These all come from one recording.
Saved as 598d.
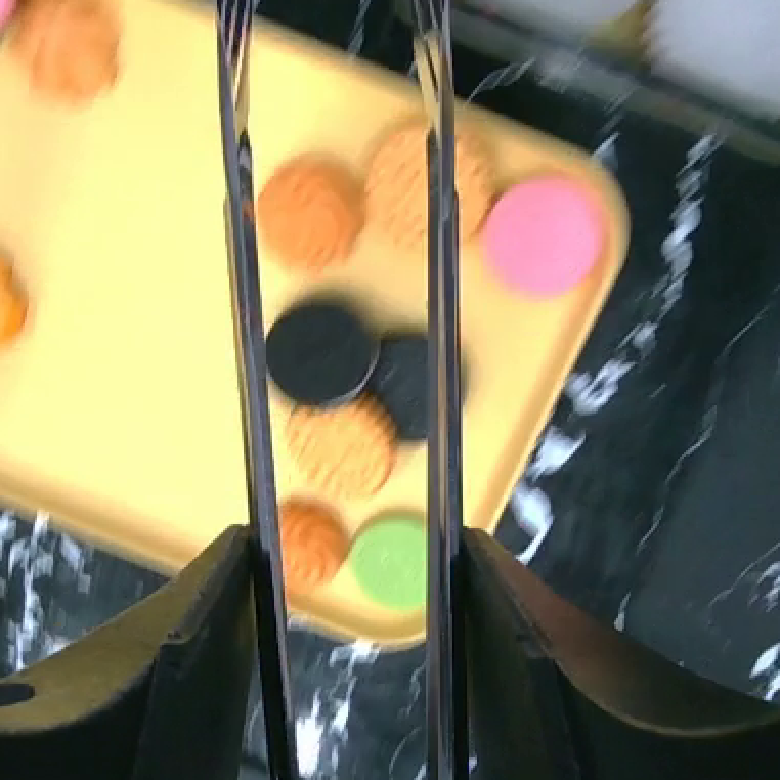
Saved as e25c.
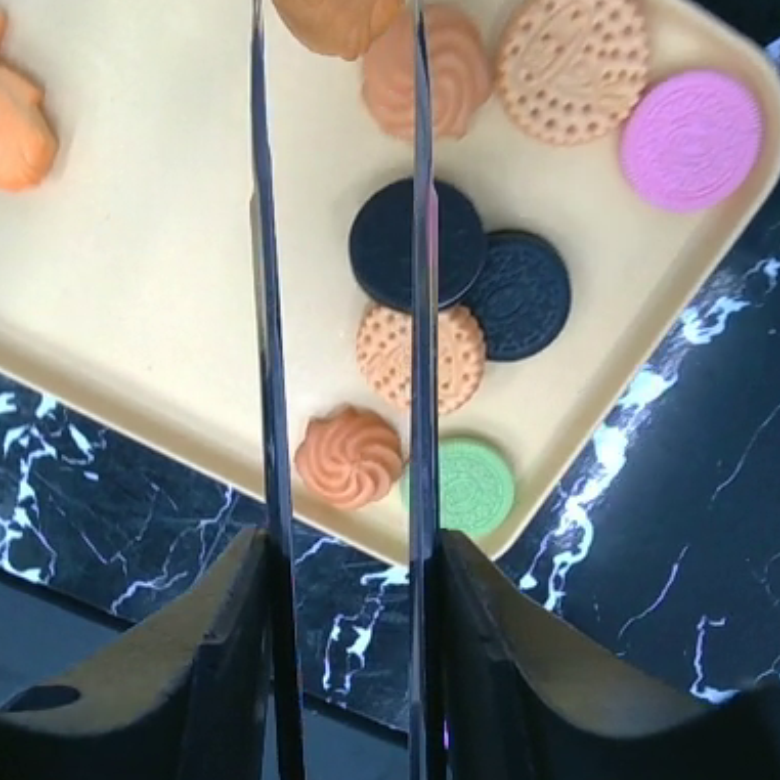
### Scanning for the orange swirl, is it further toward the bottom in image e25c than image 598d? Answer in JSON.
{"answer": "yes"}

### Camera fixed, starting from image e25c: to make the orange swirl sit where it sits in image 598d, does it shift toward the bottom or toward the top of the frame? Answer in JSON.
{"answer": "toward the top"}

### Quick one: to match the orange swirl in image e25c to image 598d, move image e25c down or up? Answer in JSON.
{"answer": "up"}

